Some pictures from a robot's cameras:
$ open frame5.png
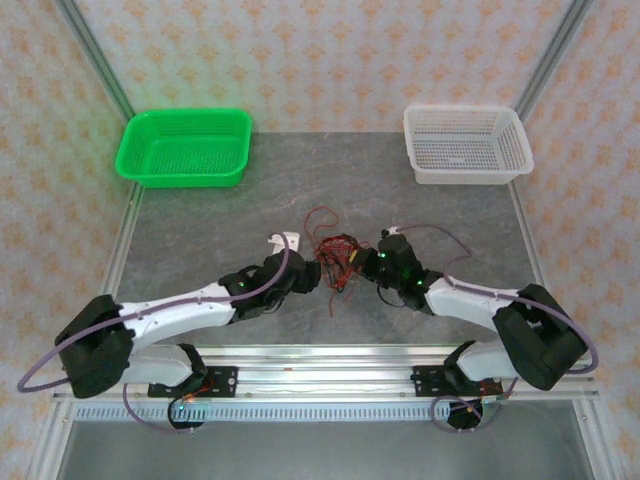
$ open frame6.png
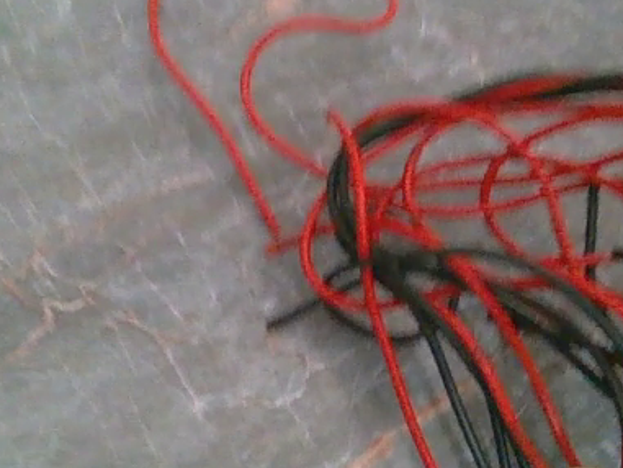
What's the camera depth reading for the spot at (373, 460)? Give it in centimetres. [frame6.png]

19.5

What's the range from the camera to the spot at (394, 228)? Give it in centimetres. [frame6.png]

19.7

